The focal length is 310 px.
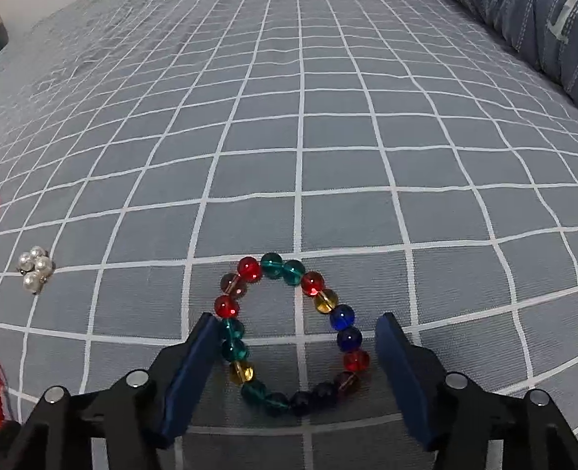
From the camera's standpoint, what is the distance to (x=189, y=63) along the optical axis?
282mm

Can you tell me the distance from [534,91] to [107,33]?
721mm

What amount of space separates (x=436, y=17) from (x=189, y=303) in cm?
54.9

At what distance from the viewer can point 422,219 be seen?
14.0 centimetres

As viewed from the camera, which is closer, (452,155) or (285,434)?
(285,434)

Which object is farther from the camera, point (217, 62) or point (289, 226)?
point (217, 62)

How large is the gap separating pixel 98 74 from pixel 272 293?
39.1cm

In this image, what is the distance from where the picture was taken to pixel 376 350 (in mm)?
104

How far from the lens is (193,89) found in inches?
9.45

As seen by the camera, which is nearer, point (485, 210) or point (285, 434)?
point (285, 434)

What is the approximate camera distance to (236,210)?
5.94 inches

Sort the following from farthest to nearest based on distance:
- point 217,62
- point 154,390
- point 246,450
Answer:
point 217,62 → point 246,450 → point 154,390

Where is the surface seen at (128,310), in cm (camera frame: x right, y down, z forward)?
(-7.4, 3.4, 12.3)

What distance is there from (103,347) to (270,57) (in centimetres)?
28.5

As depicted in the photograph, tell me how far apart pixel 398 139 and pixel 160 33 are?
41.7 cm

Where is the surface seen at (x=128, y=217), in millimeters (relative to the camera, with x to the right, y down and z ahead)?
(-90, -10, 154)

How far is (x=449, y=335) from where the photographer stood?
0.352 ft

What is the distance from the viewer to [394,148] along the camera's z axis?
0.171 m

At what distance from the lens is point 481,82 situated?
232mm

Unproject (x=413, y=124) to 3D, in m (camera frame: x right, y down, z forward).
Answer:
(0.084, -0.076, 0.186)

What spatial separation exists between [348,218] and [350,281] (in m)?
0.033

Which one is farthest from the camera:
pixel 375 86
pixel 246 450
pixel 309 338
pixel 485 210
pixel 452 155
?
pixel 375 86

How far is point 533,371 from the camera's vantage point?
0.091 metres
